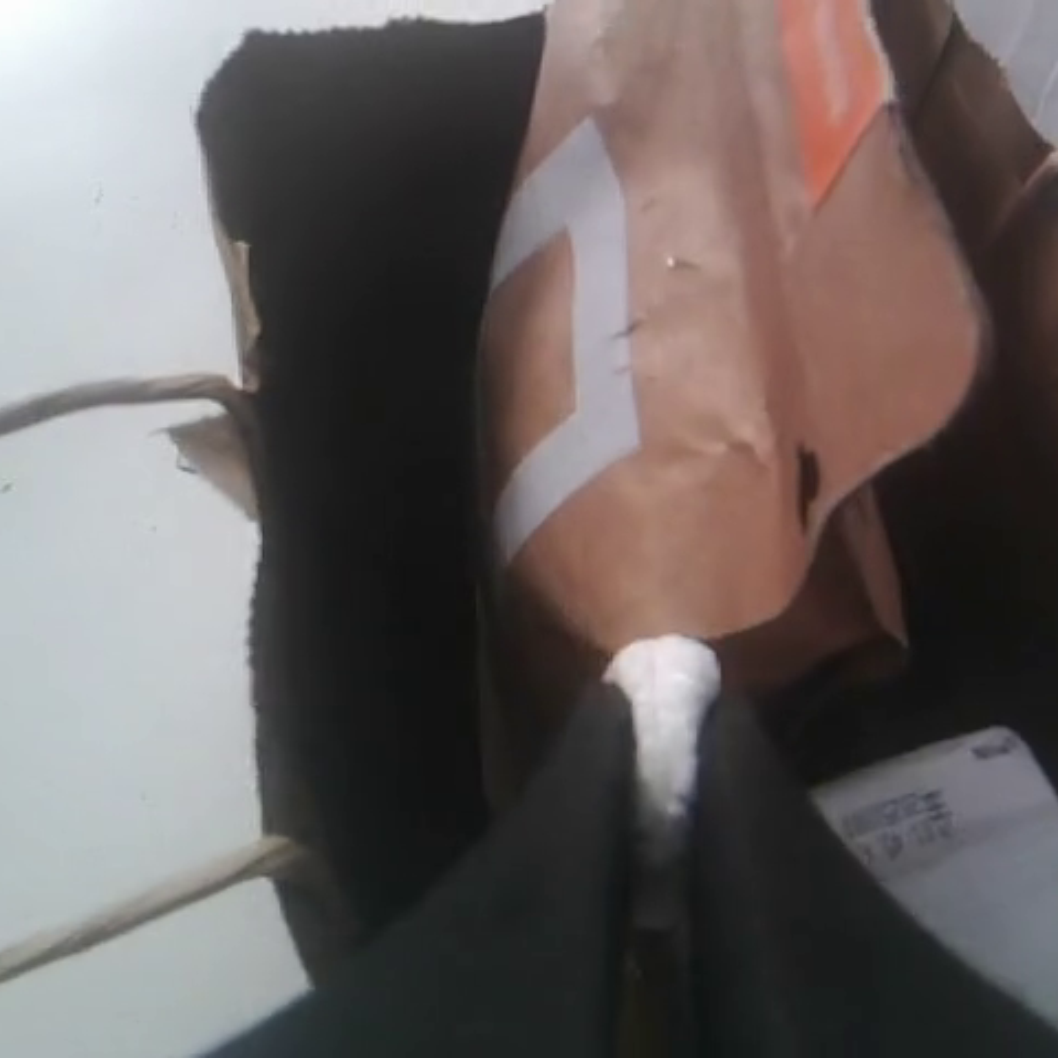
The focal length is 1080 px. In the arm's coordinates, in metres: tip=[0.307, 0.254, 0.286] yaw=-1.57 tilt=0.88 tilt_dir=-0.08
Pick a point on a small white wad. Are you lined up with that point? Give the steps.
Small white wad: pixel (664, 691)
Spot straight below the gripper: (561, 990)
Offset right in the picture ~ -0.001 m
Offset up in the picture ~ 0.005 m
Picture right, in the arm's axes = (cos(yaw), sin(yaw)) = (cos(-1.57), sin(-1.57)) = (0.001, -1.000)
Picture up, in the arm's axes = (-sin(yaw), cos(yaw)) = (1.000, 0.001)
Move = offset right * picture right + offset up * picture up = -0.001 * (0.001, -1.000) + 0.005 * (1.000, 0.001) = (0.005, 0.001) m
Target = tip + move = (0.307, 0.254) + (0.005, 0.001) = (0.312, 0.255) m
Length of the move = sqrt(0.005**2 + 0.001**2) = 0.005 m
Lined up (within 0.02 m)? 0.005 < 0.02, so yes
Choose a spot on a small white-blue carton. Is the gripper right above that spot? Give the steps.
Small white-blue carton: pixel (977, 871)
Spot straight below the gripper: (561, 990)
Offset right in the picture ~ 0.044 m
Offset up in the picture ~ -0.006 m (measured in the arm's xy plane; from this camera angle, the point appears above the landing spot)
Picture right, in the arm's axes = (cos(yaw), sin(yaw)) = (cos(-1.57), sin(-1.57)) = (0.001, -1.000)
Picture up, in the arm's axes = (-sin(yaw), cos(yaw)) = (1.000, 0.001)
Move = offset right * picture right + offset up * picture up = 0.044 * (0.001, -1.000) + (-0.006) * (1.000, 0.001) = (-0.006, -0.044) m
Target = tip + move = (0.307, 0.254) + (-0.006, -0.044) = (0.301, 0.210) m
Length of the move = sqrt((-0.006)**2 + (-0.044)**2) = 0.044 m
Lined up (within 0.02 m)? 0.044 >= 0.02, so no
